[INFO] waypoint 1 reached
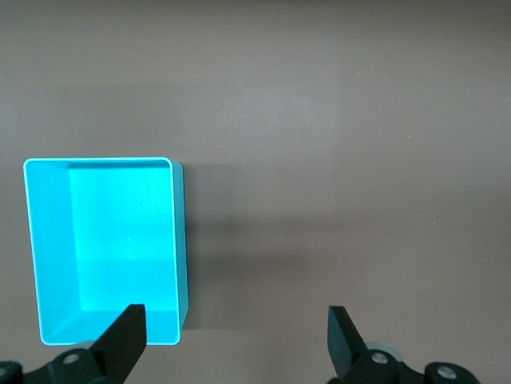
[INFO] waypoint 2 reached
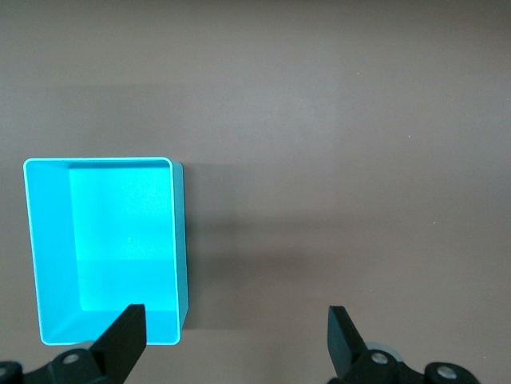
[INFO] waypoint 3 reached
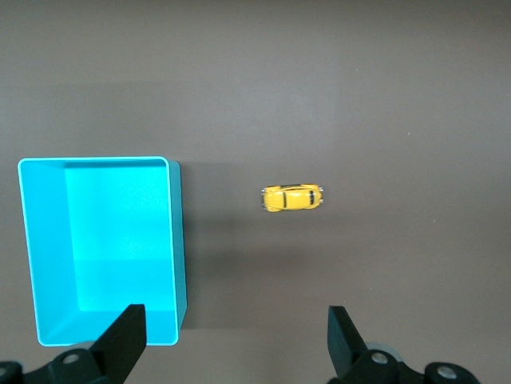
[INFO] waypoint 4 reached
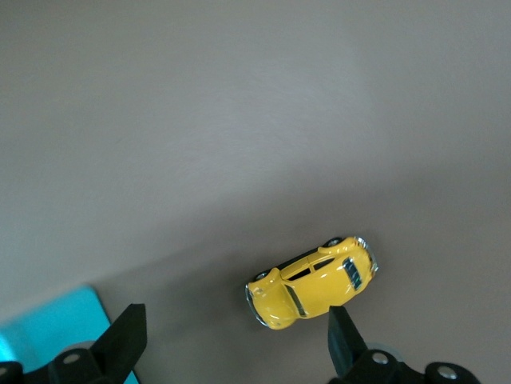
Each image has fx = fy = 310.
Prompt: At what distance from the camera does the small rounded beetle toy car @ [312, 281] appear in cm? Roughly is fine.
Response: 24 centimetres

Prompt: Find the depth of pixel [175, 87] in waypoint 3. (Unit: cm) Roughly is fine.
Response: 57 centimetres

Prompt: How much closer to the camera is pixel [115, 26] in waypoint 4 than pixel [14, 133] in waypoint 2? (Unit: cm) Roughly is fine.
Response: 33 centimetres

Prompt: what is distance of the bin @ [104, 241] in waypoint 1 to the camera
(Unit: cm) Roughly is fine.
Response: 61 centimetres

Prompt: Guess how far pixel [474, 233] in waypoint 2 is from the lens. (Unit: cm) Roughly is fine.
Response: 61 centimetres

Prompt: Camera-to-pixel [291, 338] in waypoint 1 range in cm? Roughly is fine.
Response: 64 centimetres

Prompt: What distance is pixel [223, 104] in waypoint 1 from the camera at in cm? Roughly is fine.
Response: 58 centimetres

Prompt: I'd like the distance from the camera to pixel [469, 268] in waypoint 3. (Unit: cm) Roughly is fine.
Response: 61 centimetres

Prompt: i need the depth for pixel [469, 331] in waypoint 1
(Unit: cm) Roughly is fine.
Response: 63 centimetres

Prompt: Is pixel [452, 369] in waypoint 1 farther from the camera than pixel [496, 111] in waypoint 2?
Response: no

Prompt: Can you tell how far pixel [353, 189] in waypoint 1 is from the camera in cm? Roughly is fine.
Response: 60 centimetres

